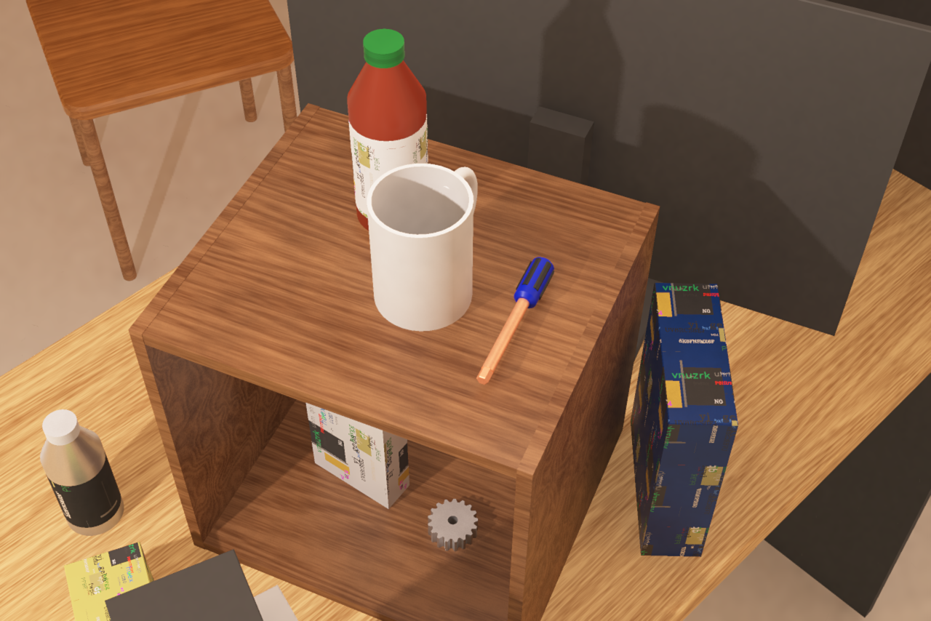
(1) Taking depth into account, what's the distance between the bottle near 80,475 and the gear near 452,525, in m?
Solution: 0.34 meters
(2) Need depth of the gear near 452,525 from the camera. Report lengths in m.
Solution: 1.19 meters
(3) depth of the box near 681,419
Report lengths in m.
Solution: 1.05 meters
(4) Distance of the screwdriver near 524,300 from the lens, in m?
Solution: 0.97 meters
